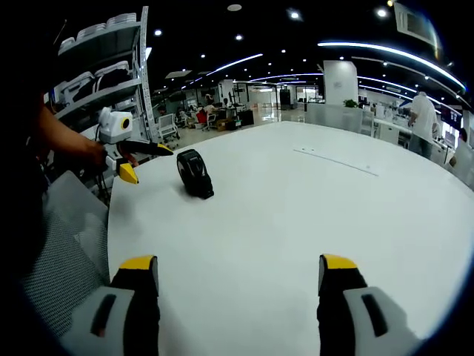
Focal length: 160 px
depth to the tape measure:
30.0 cm.
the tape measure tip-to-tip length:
10.8 cm.
